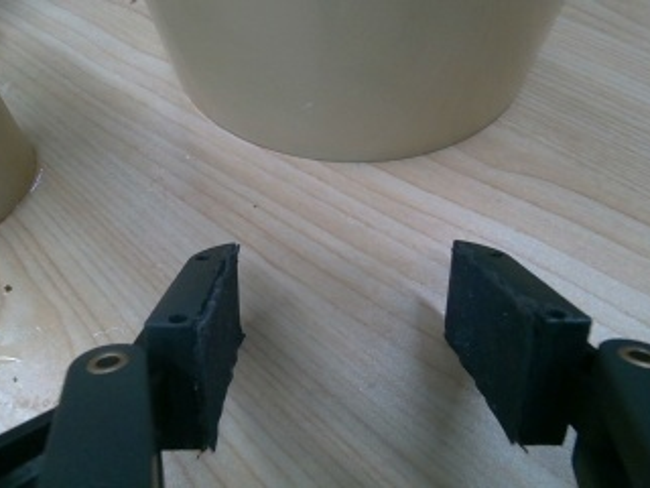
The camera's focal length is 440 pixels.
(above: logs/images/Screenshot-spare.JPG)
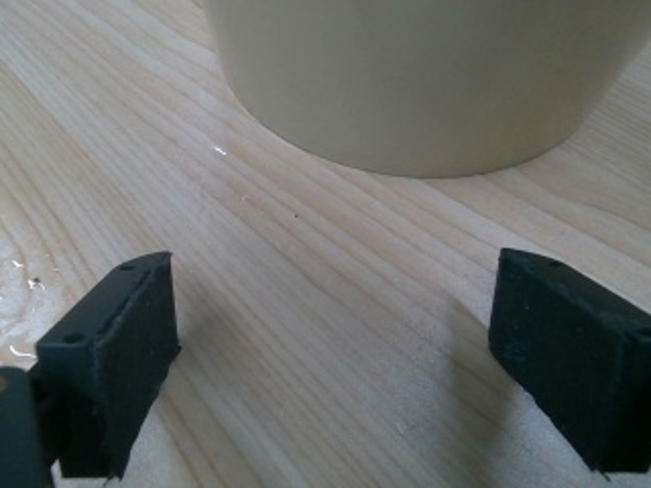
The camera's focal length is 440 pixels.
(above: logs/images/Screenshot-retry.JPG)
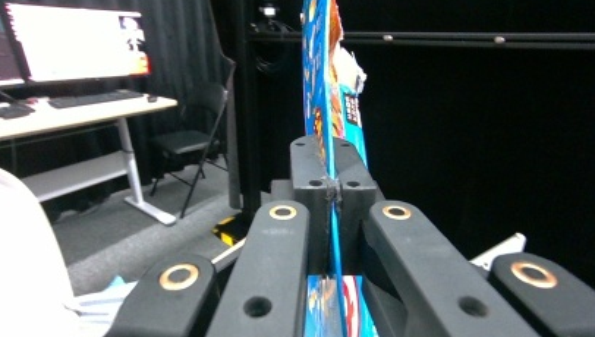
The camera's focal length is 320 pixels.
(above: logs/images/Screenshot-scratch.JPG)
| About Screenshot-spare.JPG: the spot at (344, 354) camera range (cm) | 10.7 |
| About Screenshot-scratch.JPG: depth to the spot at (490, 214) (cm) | 99.8 |
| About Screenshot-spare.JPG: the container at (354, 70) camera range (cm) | 10.9 |
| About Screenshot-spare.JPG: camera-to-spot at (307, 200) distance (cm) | 13.1 |
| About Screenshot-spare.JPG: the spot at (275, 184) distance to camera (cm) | 13.4 |
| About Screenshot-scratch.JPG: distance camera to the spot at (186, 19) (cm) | 233.0 |
